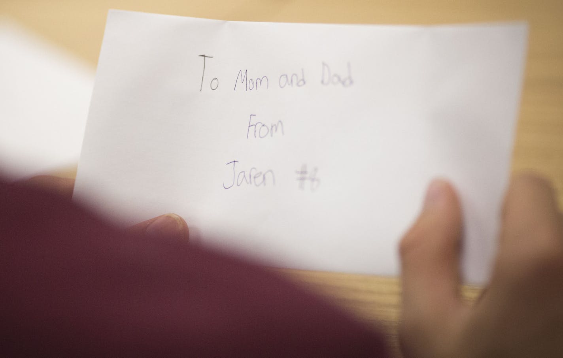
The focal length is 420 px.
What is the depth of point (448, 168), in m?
0.164
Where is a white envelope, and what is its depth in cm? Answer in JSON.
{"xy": [304, 132], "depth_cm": 17.6}
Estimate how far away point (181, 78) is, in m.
0.186
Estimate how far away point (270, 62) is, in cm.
18.1
